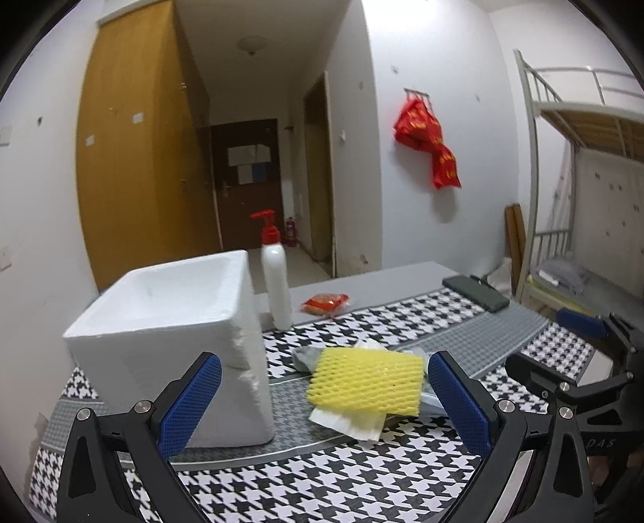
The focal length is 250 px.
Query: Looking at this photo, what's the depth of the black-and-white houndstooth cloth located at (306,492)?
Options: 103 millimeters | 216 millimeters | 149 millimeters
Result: 149 millimeters
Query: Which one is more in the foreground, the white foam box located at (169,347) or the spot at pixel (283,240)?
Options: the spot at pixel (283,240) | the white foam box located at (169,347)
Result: the white foam box located at (169,347)
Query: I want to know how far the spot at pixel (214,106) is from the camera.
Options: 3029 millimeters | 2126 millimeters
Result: 3029 millimeters
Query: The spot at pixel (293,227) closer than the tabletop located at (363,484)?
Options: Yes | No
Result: No
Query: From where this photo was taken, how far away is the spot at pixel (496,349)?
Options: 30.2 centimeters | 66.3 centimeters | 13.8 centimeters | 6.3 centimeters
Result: 30.2 centimeters
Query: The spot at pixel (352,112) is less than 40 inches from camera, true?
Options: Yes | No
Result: No
